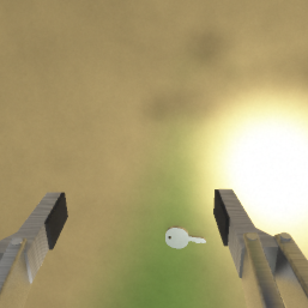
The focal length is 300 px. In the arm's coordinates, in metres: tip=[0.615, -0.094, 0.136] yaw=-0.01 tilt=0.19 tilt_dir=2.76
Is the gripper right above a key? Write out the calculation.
Key: pixel (181, 237)
Spot straight below the gripper: (168, 139)
Offset right in the image: about 0.015 m
Offset up in the image: about -0.113 m
Image right, in the arm's axes = (cos(yaw), sin(yaw)) = (cos(-0.01), sin(-0.01)) = (1.000, -0.010)
Image up, in the arm's axes = (-sin(yaw), cos(yaw)) = (0.010, 1.000)
Move = offset right * image right + offset up * image up = 0.015 * (1.000, -0.010) + (-0.113) * (0.010, 1.000) = (0.014, -0.113) m
Goal = tip + move = (0.615, -0.094) + (0.014, -0.113) = (0.629, -0.207) m
Length of the move = sqrt(0.014^2 + (-0.113)^2) = 0.114 m
Lined up (within 0.02 m)? 0.114 >= 0.02, so no
